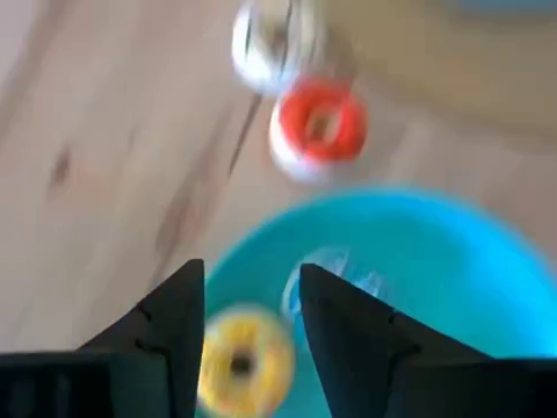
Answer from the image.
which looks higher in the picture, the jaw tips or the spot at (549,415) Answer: In the picture, the jaw tips appear higher than the spot at (549,415).
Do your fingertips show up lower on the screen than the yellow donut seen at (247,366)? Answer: No.
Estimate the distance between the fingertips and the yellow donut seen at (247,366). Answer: My estimate: 9.4 cm.
